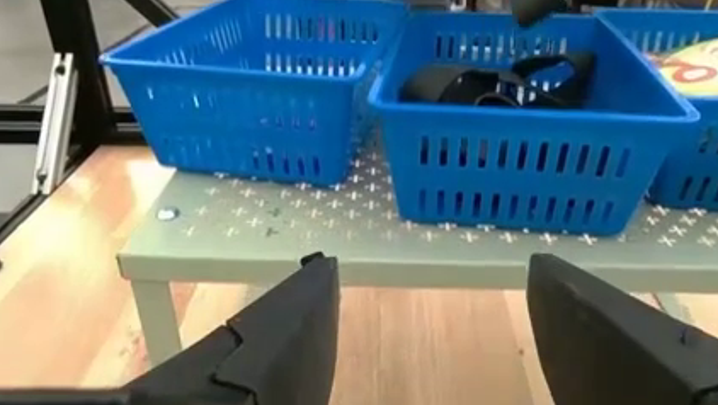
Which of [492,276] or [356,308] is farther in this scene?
[356,308]

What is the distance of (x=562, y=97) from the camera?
28.1cm

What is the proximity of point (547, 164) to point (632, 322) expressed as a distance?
0.129 meters

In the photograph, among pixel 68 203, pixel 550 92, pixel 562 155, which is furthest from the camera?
pixel 68 203

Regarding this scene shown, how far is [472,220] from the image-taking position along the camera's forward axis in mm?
219

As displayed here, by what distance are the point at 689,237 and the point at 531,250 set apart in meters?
0.067

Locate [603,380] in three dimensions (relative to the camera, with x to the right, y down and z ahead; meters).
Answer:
(0.034, 0.025, 0.076)

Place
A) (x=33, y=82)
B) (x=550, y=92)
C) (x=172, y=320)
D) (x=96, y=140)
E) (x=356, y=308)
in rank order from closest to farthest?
1. (x=172, y=320)
2. (x=550, y=92)
3. (x=356, y=308)
4. (x=96, y=140)
5. (x=33, y=82)

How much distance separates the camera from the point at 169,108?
0.235 meters

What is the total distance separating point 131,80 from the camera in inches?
9.02

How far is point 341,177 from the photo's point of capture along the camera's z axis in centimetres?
24.8

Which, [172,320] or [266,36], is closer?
[172,320]

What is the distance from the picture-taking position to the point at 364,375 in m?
0.350

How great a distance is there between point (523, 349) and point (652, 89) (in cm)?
21.4

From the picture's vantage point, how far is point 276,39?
0.354 m

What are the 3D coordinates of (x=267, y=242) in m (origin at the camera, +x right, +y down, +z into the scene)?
(-0.036, 0.015, 0.217)

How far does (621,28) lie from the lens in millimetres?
306

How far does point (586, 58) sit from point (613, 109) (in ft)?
0.171

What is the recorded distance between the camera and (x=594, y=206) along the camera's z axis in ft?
0.669

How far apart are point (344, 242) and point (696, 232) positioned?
14.4 centimetres

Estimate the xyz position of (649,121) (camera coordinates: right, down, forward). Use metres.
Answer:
(0.096, -0.027, 0.176)

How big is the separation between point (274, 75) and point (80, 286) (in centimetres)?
30.3

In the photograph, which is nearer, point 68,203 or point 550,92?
point 550,92
